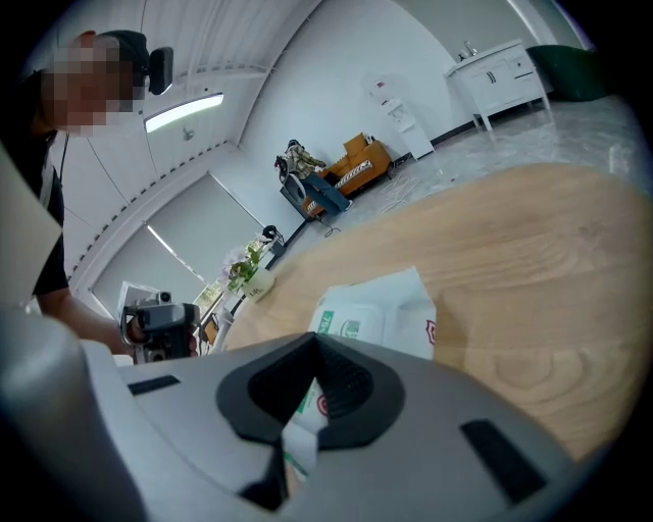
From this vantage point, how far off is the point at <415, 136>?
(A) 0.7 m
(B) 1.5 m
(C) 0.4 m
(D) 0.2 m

B

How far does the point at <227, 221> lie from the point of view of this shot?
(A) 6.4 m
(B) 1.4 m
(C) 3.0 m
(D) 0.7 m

C

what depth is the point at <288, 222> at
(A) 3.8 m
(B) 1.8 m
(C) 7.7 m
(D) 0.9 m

A

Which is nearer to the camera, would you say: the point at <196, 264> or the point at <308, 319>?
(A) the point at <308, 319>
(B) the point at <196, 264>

A

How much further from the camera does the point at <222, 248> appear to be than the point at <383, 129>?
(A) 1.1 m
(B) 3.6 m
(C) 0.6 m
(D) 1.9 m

A

